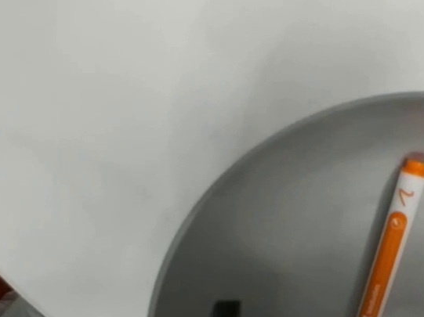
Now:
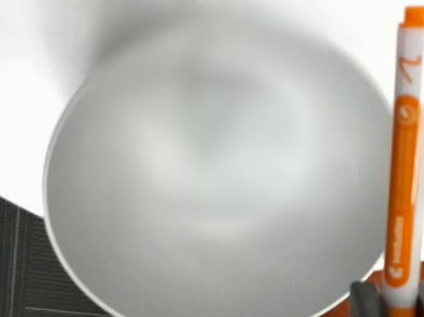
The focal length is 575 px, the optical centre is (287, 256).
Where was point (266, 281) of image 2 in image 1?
out of view
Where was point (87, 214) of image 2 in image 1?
out of view
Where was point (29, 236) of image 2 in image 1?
out of view
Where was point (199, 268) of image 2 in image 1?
out of view
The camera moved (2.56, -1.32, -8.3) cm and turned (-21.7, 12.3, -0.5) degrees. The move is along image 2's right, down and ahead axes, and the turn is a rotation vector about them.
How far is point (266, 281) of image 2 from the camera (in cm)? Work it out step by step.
Same point in image 1: out of view, so can't triangulate
Depth by eye ≈ 33.3 cm
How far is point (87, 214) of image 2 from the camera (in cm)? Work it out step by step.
Same point in image 1: out of view, so can't triangulate
Depth by eye ≈ 28.0 cm
